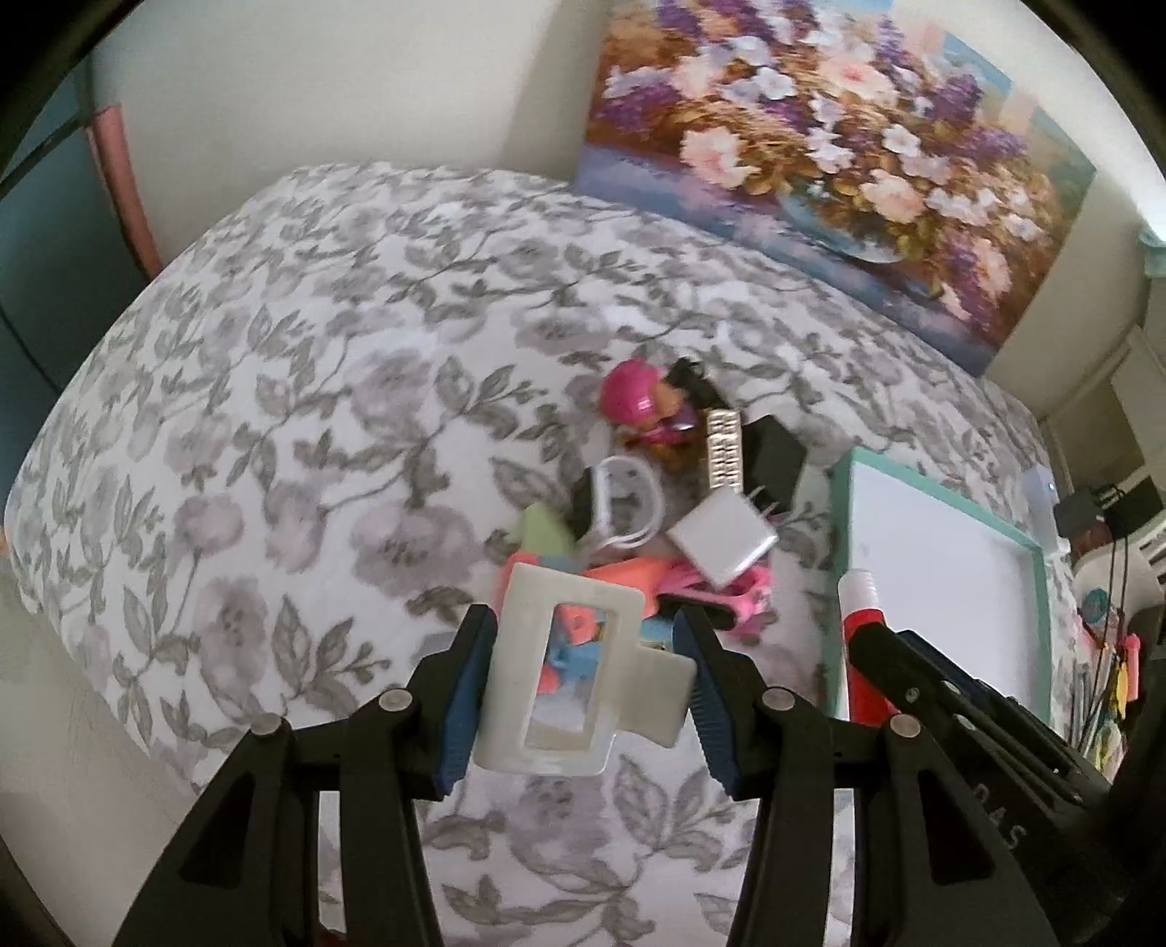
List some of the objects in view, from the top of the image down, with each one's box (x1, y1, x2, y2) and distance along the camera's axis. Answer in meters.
- pink toy figure: [599, 359, 700, 472], 0.229 m
- black box: [742, 415, 807, 516], 0.254 m
- white ring: [592, 455, 665, 549], 0.260 m
- white square box: [668, 485, 777, 589], 0.216 m
- orange plastic toy: [496, 551, 676, 645], 0.189 m

